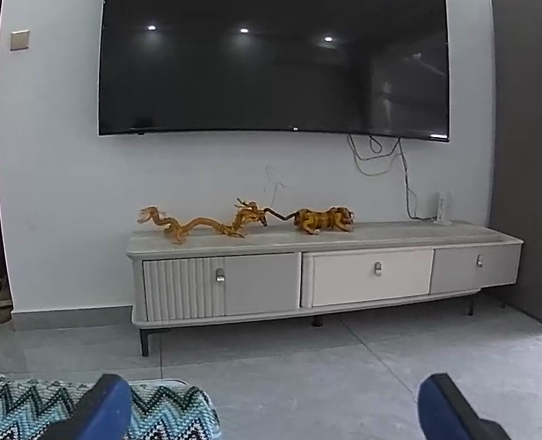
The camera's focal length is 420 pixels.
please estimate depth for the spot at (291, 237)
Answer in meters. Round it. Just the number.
1.62
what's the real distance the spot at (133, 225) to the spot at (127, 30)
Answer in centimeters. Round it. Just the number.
79
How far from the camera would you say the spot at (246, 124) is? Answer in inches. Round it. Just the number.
65
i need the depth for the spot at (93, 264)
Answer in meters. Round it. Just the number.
1.64
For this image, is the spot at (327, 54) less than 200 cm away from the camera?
Yep.
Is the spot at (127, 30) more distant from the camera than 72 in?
Nope.
